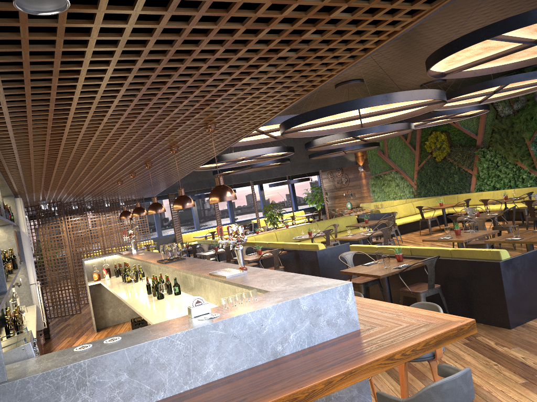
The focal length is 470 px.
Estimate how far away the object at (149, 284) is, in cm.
642.4
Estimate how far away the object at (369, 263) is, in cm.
686.8
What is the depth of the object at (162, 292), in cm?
579.9
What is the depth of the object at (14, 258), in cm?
548.6
